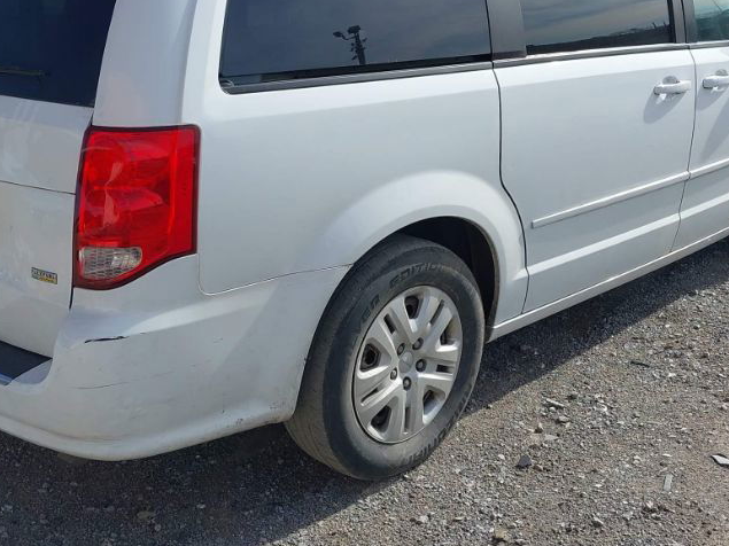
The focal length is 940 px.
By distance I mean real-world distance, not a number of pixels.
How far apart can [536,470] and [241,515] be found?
1.05 metres

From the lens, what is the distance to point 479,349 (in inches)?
137

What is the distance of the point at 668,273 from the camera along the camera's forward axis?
17.3 ft

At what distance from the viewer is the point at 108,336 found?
2503 millimetres

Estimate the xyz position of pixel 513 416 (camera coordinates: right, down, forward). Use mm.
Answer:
(586, 565, 3771)

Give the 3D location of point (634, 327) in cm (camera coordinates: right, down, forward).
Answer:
(129, 26, 457)

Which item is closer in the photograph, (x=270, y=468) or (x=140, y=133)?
(x=140, y=133)

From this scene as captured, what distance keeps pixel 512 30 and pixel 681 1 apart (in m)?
1.20

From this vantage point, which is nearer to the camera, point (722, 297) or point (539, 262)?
point (539, 262)

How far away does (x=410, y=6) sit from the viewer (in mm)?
3084

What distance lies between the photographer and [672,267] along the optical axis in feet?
17.6

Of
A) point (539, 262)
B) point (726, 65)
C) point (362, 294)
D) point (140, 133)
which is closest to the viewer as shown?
point (140, 133)

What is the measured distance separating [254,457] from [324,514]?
430mm

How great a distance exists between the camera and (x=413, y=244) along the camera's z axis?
3097 millimetres

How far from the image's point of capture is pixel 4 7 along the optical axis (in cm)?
280

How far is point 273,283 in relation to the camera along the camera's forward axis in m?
2.73

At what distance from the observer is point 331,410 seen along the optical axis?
9.82 feet

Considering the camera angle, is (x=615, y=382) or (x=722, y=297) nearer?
(x=615, y=382)

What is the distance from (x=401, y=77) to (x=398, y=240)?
0.53 metres

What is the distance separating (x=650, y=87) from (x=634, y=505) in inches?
67.6

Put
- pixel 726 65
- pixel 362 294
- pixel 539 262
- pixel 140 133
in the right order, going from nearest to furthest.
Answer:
pixel 140 133 → pixel 362 294 → pixel 539 262 → pixel 726 65

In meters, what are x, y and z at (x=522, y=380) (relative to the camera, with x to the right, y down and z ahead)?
(0.67, 0.45, 4.08)

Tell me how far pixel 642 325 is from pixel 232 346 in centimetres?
255
